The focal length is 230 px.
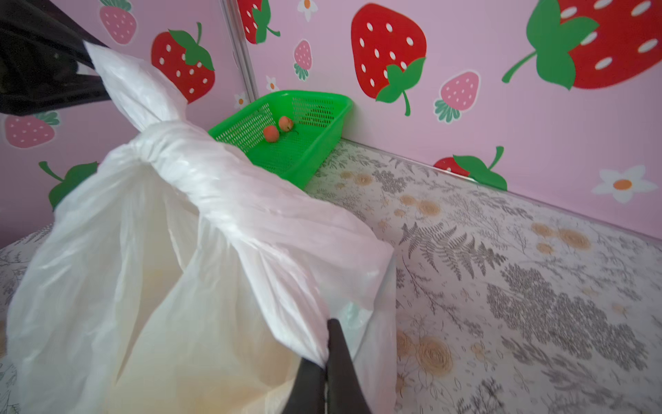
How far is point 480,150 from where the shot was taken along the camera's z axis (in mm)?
473

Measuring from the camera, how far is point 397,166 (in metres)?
0.536

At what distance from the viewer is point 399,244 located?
1.265 ft

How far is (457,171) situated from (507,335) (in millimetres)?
335

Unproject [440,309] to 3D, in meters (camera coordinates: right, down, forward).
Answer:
(0.150, 0.135, 0.306)

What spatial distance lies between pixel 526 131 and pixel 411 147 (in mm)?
214

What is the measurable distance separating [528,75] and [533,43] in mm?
41

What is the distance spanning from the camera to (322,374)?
67 millimetres

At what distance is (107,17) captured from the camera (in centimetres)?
50.6

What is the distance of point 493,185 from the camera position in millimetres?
489

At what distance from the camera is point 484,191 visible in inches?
17.96

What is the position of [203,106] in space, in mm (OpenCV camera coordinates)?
(-384, -277, 722)

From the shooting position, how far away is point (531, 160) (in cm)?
42.7

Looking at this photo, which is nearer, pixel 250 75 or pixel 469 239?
pixel 469 239

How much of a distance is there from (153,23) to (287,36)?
1.066 feet

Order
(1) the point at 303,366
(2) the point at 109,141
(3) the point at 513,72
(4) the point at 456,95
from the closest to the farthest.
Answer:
(1) the point at 303,366 → (3) the point at 513,72 → (4) the point at 456,95 → (2) the point at 109,141

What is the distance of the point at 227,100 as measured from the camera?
0.778 metres

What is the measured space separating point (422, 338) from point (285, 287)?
0.272m

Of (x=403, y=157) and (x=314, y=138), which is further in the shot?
(x=314, y=138)

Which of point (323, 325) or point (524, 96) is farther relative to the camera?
point (524, 96)

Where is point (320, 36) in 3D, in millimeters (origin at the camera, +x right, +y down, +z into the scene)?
(-15, -377, 567)

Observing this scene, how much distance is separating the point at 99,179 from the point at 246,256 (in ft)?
0.363

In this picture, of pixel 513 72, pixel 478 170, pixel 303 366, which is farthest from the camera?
pixel 478 170
